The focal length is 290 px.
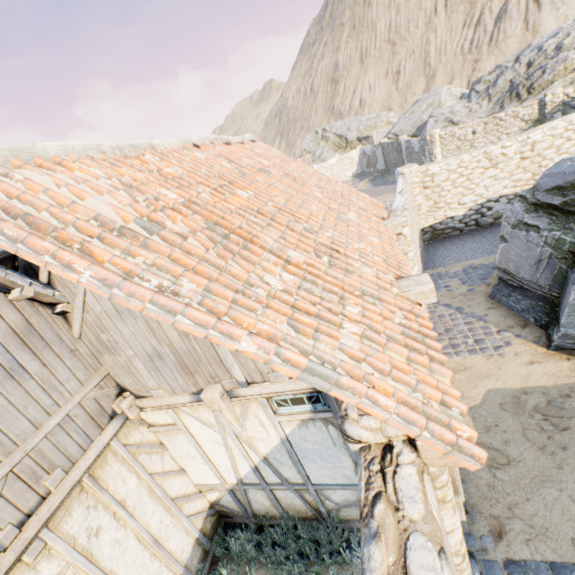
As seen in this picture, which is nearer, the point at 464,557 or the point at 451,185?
the point at 464,557

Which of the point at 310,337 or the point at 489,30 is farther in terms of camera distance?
the point at 489,30

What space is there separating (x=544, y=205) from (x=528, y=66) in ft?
79.8

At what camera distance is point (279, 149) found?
7619 centimetres

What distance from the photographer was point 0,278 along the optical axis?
8.79 feet

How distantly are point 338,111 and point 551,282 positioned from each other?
215 ft

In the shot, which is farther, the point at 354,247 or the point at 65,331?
the point at 354,247

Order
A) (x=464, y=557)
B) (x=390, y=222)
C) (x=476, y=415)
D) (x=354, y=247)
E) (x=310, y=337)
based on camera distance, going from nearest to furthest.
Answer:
(x=310, y=337), (x=464, y=557), (x=354, y=247), (x=476, y=415), (x=390, y=222)

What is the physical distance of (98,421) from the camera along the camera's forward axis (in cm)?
339

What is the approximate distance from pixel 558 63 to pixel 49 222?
96.0 ft

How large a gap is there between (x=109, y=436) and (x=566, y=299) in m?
7.73

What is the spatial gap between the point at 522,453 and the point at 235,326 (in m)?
5.20

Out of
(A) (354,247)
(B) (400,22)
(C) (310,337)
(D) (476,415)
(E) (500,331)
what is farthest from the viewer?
(B) (400,22)

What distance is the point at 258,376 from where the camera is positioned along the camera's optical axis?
3115mm

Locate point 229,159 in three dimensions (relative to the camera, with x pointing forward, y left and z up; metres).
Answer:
(5.33, 1.07, 2.37)

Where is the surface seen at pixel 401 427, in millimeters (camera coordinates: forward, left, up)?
(1930, -763, -938)

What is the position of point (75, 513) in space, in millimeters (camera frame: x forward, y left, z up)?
(3131, 2314, -2461)

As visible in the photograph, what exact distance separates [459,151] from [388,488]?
2280 centimetres

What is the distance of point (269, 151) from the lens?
7727 millimetres

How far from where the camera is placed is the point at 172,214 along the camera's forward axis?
9.18 feet

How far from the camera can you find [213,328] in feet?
6.10

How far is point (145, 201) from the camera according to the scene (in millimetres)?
2803

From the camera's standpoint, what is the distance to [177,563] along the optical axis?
13.4 feet
